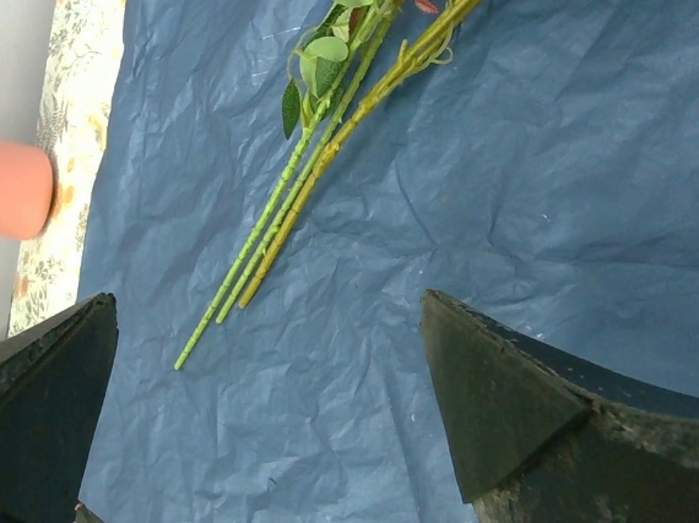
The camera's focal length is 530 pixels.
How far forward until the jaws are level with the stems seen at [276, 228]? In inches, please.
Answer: 5.3
